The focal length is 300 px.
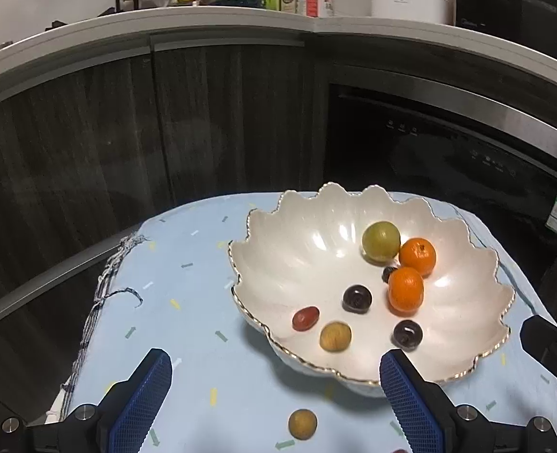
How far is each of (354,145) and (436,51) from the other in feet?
1.011

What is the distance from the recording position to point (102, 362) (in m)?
0.221

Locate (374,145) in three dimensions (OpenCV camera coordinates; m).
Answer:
(0.216, -0.190, 0.631)

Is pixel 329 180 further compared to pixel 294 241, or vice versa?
pixel 329 180

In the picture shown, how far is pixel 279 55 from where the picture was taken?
57.6cm

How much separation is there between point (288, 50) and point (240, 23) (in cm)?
15.6

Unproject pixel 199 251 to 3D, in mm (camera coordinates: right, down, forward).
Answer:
(-103, 31, 373)

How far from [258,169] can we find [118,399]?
645 millimetres

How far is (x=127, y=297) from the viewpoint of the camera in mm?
296

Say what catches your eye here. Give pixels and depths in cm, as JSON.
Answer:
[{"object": "white scalloped bowl", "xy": [308, 253], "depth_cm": 35.4}, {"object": "green fruit", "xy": [381, 240], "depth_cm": 32.7}, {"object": "tan fruit", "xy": [335, 336], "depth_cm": 23.4}, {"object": "light blue cloth", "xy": [193, 311], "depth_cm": 28.7}]

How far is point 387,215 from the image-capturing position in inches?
14.72

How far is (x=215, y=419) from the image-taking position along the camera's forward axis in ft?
0.625

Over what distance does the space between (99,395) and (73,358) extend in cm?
43.2

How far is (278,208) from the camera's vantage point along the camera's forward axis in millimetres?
351

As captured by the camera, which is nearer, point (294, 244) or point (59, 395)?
point (59, 395)

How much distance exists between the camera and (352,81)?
0.599m

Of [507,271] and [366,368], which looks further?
[507,271]

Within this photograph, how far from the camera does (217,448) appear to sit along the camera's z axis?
169 millimetres
